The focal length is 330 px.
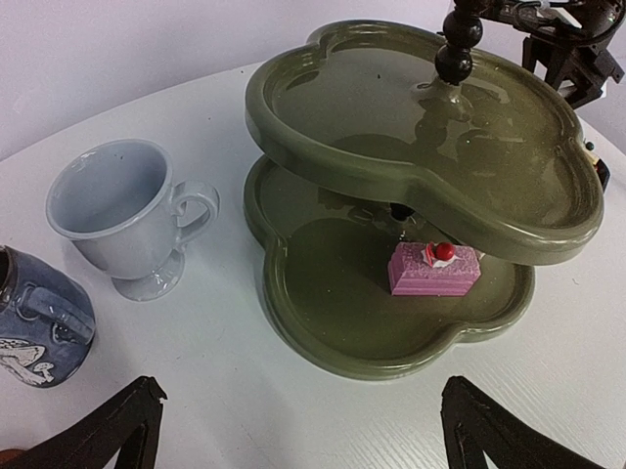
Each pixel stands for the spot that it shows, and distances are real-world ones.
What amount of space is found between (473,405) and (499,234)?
2.97 inches

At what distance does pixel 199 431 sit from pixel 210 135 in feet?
1.00

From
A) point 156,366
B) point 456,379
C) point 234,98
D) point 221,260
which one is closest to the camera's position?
point 456,379

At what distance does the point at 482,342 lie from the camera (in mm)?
228

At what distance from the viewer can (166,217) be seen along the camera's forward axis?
0.19 m

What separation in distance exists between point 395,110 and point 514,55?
2.507 ft

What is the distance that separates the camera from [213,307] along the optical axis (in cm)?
23.6

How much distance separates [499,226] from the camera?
122mm

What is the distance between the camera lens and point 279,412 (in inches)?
7.53

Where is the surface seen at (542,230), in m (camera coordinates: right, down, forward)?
(0.106, 0.001, 0.122)

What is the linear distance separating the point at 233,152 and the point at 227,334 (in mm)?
201

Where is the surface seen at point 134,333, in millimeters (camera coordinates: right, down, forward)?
(-124, 77, 215)

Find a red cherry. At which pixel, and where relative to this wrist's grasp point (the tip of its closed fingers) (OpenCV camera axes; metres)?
(445, 251), offset (0.102, -0.036, 0.132)

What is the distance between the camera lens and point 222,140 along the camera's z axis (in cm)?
36.1

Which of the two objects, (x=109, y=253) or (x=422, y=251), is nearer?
(x=109, y=253)

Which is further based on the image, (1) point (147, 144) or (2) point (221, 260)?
(2) point (221, 260)

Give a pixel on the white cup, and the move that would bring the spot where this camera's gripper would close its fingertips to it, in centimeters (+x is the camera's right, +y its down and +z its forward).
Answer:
[122, 210], offset (-13.8, -6.7, 13.5)

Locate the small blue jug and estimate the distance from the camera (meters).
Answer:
[33, 313], 0.151 meters

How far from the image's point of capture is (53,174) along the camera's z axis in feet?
1.02

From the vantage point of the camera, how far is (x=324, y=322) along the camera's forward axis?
9.02 inches
